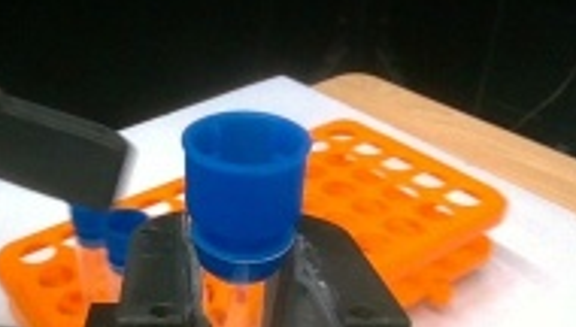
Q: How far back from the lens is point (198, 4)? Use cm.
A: ~135.5 cm
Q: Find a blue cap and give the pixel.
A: (244, 189)
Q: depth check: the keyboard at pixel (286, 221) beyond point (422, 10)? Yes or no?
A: Not in view
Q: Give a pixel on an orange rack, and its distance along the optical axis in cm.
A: (392, 198), 36.5 cm
